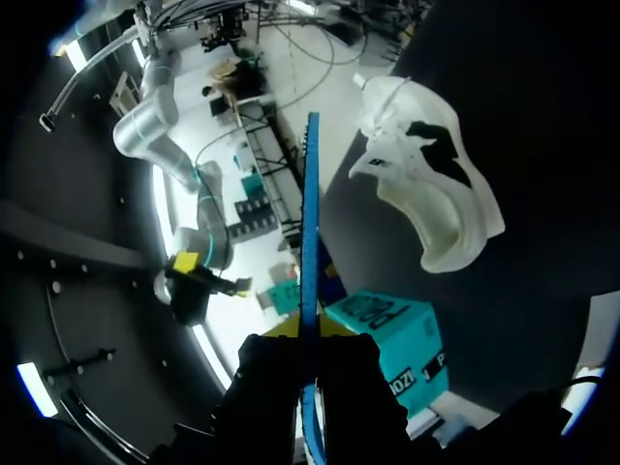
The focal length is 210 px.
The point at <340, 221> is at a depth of 70 cm.
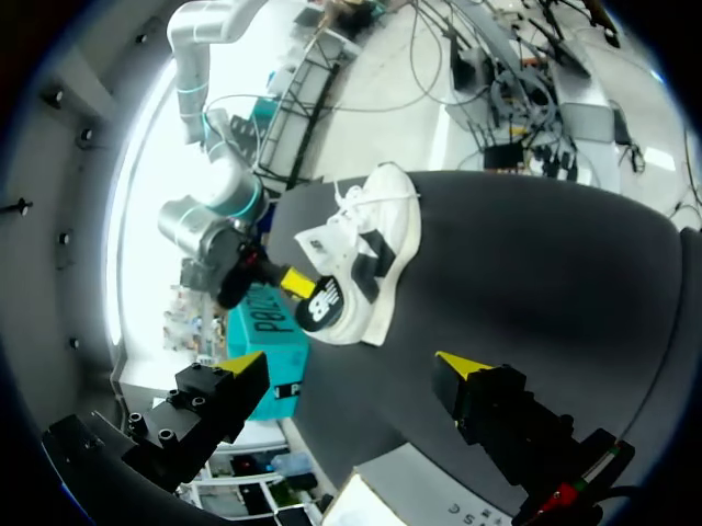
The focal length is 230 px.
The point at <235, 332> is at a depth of 83 cm.
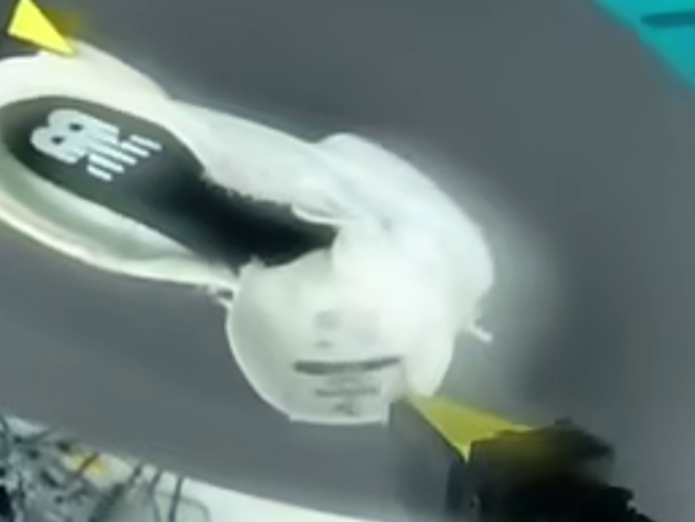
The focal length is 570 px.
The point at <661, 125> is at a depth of 37 cm.
